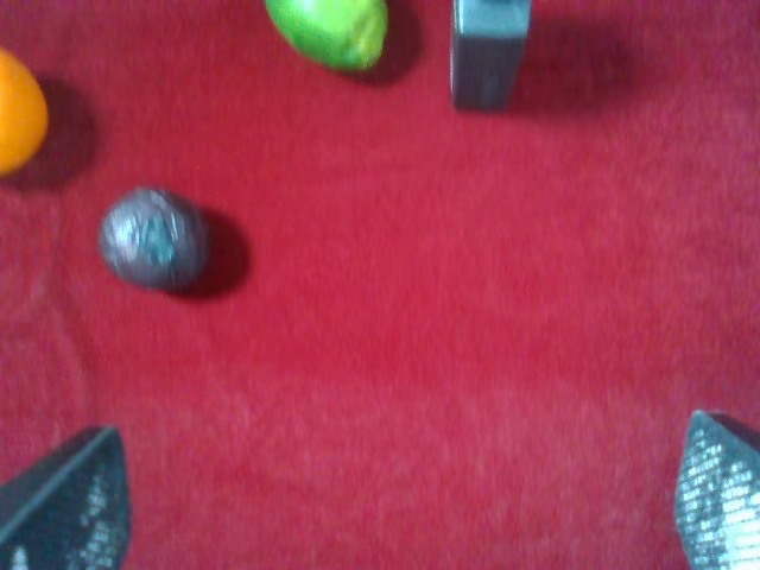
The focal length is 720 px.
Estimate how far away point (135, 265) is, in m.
0.393
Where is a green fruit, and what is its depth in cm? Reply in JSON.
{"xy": [339, 35], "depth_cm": 40.3}
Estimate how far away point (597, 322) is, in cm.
42.1
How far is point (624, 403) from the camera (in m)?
0.414
